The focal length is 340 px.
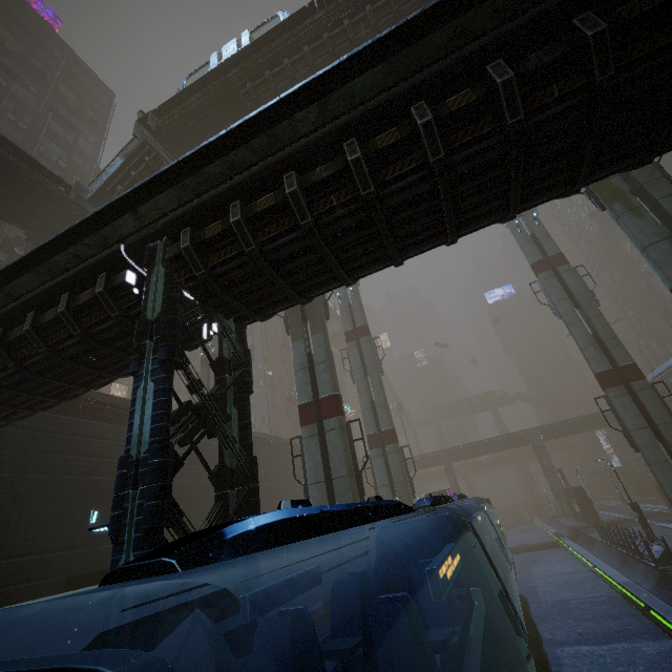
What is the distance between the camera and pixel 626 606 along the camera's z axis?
54.6ft

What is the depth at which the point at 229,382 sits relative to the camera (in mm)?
8641

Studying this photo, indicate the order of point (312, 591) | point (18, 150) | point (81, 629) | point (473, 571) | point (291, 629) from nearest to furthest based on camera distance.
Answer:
point (291, 629) → point (473, 571) → point (81, 629) → point (18, 150) → point (312, 591)

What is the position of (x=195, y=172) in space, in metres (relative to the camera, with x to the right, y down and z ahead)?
(-3.07, -3.58, 7.36)

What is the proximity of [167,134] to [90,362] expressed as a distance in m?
19.4

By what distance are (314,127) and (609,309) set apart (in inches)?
3856

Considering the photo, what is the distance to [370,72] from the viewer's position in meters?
6.28

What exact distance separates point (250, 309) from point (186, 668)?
1967 cm

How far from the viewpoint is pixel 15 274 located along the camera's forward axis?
8922 millimetres

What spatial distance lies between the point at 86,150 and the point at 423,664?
2084 inches

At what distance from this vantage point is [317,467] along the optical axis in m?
14.8

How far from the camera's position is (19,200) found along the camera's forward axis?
845 inches

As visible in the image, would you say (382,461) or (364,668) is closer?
(364,668)

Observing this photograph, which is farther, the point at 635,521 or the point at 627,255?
the point at 627,255

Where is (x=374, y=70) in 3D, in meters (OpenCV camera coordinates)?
(0.71, -4.94, 6.26)

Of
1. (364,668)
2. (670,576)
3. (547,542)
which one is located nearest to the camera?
(364,668)

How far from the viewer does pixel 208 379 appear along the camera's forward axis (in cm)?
3362

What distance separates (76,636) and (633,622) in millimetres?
23756

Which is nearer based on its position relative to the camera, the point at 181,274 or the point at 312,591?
the point at 181,274

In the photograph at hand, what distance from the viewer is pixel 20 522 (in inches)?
558

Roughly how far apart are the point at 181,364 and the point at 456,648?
6666 mm

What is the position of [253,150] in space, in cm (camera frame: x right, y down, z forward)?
(-176, -397, 719)

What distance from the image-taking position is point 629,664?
1180cm
